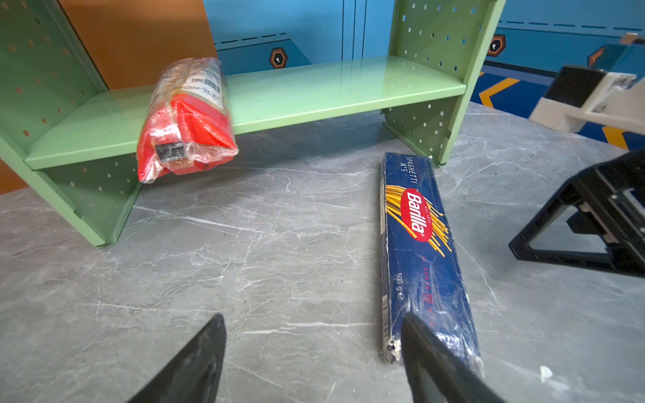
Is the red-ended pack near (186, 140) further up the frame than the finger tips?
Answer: yes
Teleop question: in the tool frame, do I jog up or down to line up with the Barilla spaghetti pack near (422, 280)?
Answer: down
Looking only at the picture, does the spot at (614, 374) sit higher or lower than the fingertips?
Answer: lower
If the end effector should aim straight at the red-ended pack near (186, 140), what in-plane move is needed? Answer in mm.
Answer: left 89 mm, up 49 mm
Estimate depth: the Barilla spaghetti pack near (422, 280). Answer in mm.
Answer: 195 mm
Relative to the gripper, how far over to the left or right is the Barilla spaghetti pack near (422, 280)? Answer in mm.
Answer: right 95 mm
